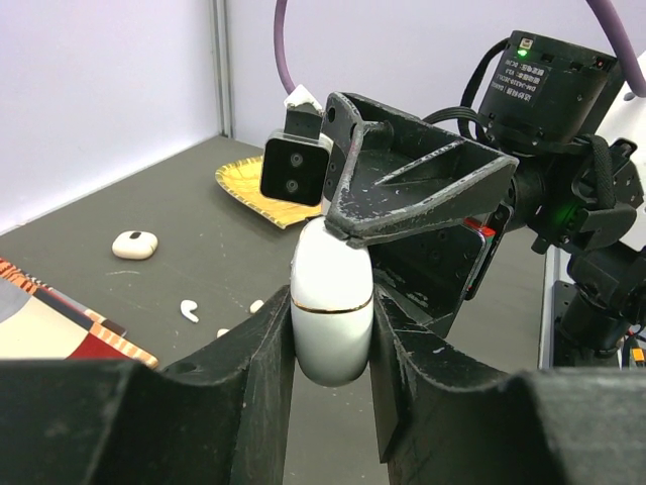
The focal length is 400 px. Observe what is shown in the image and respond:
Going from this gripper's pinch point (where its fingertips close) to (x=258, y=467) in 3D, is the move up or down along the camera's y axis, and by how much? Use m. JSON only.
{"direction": "down", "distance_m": 0.023}

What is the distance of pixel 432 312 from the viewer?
0.572 feet

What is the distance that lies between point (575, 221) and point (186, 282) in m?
0.428

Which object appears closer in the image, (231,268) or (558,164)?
(558,164)

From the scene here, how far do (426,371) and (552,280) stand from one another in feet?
1.914

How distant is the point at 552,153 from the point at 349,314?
181 mm

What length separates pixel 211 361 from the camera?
8.0 cm

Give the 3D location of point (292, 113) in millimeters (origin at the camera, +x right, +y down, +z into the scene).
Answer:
(-22, -80, 245)

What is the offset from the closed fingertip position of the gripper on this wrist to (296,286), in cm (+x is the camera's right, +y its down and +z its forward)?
(-1.0, -0.8, -4.3)

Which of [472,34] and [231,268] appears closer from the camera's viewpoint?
[231,268]

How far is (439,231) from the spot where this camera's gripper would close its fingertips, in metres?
0.059

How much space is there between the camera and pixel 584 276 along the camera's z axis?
410mm

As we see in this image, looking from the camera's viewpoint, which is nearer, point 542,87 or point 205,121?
point 542,87

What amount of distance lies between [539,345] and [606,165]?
0.988 feet

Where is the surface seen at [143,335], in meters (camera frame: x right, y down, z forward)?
(-0.202, 0.102, 0.429)

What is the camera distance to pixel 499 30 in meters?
0.602

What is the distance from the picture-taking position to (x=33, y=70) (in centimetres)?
54.4

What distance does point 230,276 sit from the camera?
518 mm

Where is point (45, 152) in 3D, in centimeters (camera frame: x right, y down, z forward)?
(-42.9, -13.8, 59.3)

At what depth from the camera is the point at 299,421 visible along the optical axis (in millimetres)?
365

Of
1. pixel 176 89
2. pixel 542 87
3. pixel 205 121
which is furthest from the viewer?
pixel 205 121

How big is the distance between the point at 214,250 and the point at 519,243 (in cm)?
48.4

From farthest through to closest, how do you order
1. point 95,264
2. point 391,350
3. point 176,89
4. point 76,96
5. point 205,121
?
point 205,121 > point 176,89 > point 76,96 > point 95,264 > point 391,350

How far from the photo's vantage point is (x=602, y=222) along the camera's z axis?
0.806ft

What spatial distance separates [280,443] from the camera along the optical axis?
9.7 centimetres

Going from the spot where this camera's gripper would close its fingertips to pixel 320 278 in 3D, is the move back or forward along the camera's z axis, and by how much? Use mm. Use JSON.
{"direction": "back", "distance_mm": 46}

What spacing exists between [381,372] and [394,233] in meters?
0.039
